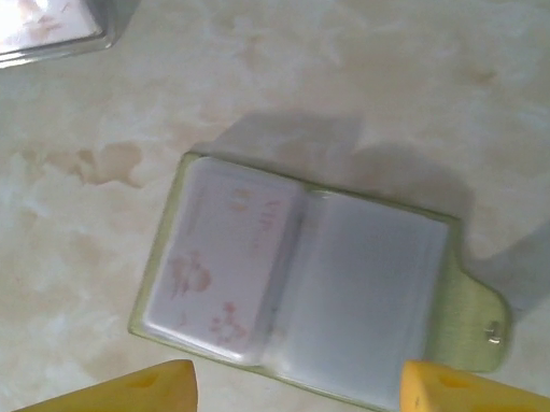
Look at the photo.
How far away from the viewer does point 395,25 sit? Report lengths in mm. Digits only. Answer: 246
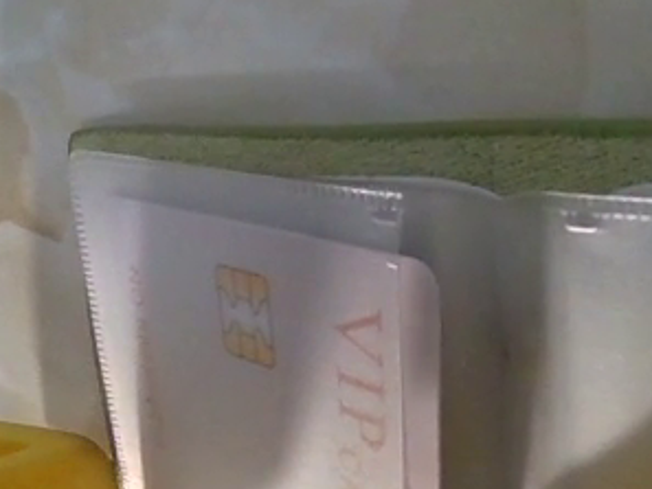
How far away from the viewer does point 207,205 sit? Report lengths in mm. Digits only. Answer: 112
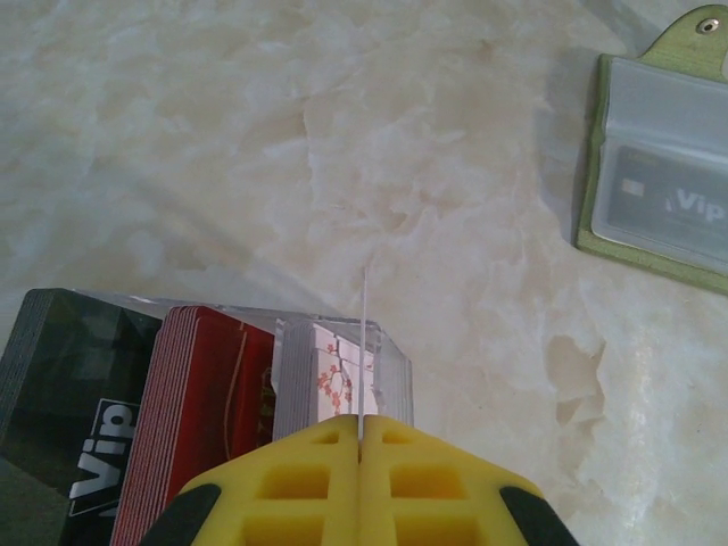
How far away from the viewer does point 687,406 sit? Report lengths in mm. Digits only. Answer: 192
